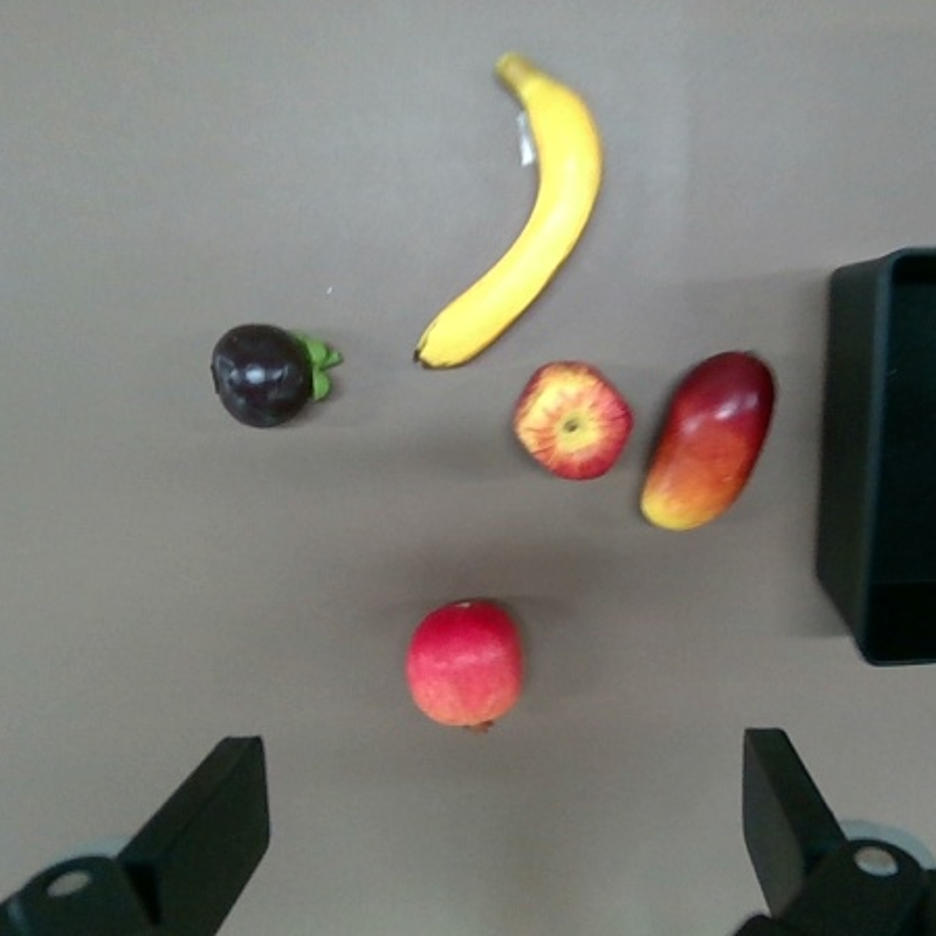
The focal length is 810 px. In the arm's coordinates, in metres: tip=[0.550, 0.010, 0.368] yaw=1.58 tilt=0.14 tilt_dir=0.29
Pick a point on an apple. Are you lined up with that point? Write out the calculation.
Apple: pixel (570, 415)
Where the gripper would land: (521, 431)
Error right in the picture: about 0.028 m
Error up in the picture: about 0.009 m
Picture right, in the arm's axes = (cos(yaw), sin(yaw)) = (cos(1.58), sin(1.58)) = (-0.009, 1.000)
Picture up, in the arm's axes = (-sin(yaw), cos(yaw)) = (-1.000, -0.009)
Move = error right * picture right + error up * picture up = 0.028 * (-0.009, 1.000) + 0.009 * (-1.000, -0.009) = (-0.009, 0.028) m
Goal = tip + move = (0.550, 0.010) + (-0.009, 0.028) = (0.541, 0.038) m
Distance to move = sqrt((-0.009)^2 + 0.028^2) = 0.029 m
Lined up (within 0.02 m)? 0.029 >= 0.02, so no
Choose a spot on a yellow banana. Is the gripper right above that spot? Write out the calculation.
Yellow banana: pixel (482, 311)
Where the gripper would land: (521, 431)
Error right in the picture: about -0.022 m
Error up in the picture: about 0.068 m
Picture right, in the arm's axes = (cos(yaw), sin(yaw)) = (cos(1.58), sin(1.58)) = (-0.009, 1.000)
Picture up, in the arm's axes = (-sin(yaw), cos(yaw)) = (-1.000, -0.009)
Move = error right * picture right + error up * picture up = -0.022 * (-0.009, 1.000) + 0.068 * (-1.000, -0.009) = (-0.068, -0.023) m
Goal = tip + move = (0.550, 0.010) + (-0.068, -0.023) = (0.482, -0.013) m
Distance to move = sqrt((-0.068)^2 + (-0.023)^2) = 0.072 m
Lined up (within 0.02 m)? 0.072 >= 0.02, so no
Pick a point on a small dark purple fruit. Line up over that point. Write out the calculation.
Small dark purple fruit: pixel (269, 372)
Where the gripper would land: (521, 431)
Error right in the picture: about -0.147 m
Error up in the picture: about 0.037 m
Picture right, in the arm's axes = (cos(yaw), sin(yaw)) = (cos(1.58), sin(1.58)) = (-0.009, 1.000)
Picture up, in the arm's axes = (-sin(yaw), cos(yaw)) = (-1.000, -0.009)
Move = error right * picture right + error up * picture up = -0.147 * (-0.009, 1.000) + 0.037 * (-1.000, -0.009) = (-0.036, -0.147) m
Goal = tip + move = (0.550, 0.010) + (-0.036, -0.147) = (0.514, -0.137) m
Distance to move = sqrt((-0.036)^2 + (-0.147)^2) = 0.151 m
Lined up already (within 0.02 m)? 0.151 >= 0.02, so no
